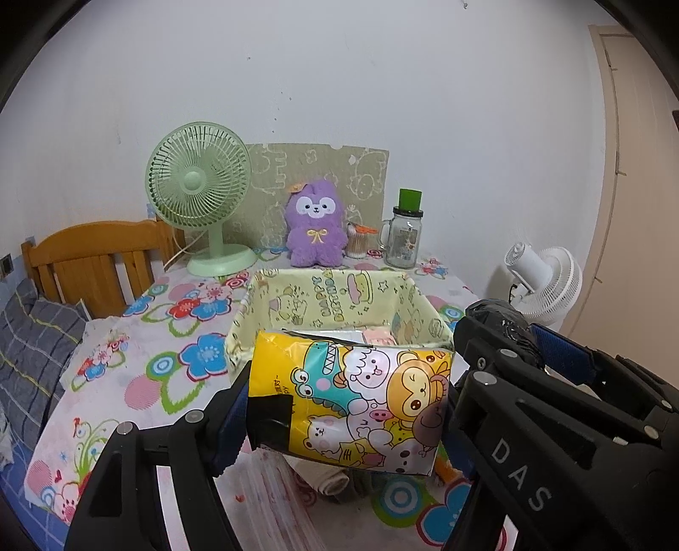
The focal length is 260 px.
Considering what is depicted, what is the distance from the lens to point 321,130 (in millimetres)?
561

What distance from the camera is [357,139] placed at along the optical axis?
58.3 centimetres

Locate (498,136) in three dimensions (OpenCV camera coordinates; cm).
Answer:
(49.2, -50.5, 59.8)

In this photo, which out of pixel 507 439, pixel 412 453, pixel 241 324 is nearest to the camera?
pixel 507 439

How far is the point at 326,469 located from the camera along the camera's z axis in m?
0.15

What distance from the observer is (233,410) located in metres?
0.07

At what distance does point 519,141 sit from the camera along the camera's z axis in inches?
23.85

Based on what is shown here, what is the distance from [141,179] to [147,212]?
105 mm

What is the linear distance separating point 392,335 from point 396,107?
0.59 m

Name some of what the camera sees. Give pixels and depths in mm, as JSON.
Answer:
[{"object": "yellow cartoon pack", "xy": [350, 396], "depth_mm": 82}, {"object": "fabric box", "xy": [340, 297], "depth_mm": 333}, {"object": "purple plush", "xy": [315, 229], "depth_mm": 559}]

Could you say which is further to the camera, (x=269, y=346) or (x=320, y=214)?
(x=320, y=214)

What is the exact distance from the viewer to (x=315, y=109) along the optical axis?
0.53m

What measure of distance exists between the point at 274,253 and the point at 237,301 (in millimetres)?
243

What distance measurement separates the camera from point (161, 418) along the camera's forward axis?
0.21 metres

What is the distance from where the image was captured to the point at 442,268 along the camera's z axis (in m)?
0.64

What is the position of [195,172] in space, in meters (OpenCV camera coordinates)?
(-0.257, -0.218, 0.369)

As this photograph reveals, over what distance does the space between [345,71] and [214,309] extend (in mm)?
643
